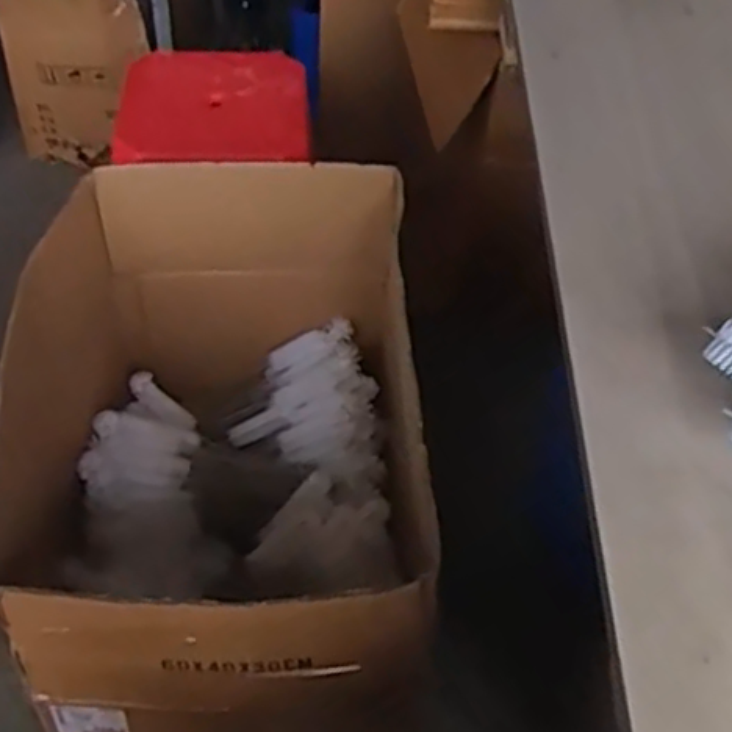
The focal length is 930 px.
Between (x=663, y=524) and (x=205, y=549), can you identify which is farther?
(x=205, y=549)

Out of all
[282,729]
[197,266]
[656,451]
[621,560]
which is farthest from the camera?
[197,266]

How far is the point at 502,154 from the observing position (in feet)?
4.653

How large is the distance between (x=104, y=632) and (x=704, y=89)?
2.623 feet

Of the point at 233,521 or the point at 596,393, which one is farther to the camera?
the point at 233,521

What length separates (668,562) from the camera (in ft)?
1.967

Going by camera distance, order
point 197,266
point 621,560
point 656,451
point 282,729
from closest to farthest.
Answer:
point 621,560 → point 656,451 → point 282,729 → point 197,266

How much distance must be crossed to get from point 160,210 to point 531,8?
0.541 metres

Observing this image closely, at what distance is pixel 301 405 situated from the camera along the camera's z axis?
53.04 inches

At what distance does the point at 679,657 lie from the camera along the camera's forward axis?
56.2cm

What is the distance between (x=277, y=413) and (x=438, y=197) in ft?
1.463

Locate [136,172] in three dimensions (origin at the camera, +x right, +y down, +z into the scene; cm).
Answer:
(-29.5, -24.8, 117.4)

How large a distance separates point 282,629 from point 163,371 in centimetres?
66.6

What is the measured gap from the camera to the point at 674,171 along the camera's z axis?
0.877m

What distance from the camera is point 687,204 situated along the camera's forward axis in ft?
2.793

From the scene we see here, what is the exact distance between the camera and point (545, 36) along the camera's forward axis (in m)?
0.977

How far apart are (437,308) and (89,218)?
2.159ft

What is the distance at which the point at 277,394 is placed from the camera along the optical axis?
55.99 inches

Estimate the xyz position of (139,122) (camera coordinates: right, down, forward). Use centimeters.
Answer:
(-32.4, -34.8, 130.4)

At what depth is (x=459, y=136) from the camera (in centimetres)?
140.1

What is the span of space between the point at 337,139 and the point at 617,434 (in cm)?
108.7

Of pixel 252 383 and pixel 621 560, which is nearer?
pixel 621 560

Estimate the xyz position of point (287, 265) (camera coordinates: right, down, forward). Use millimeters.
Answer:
(-117, -149, 1364)
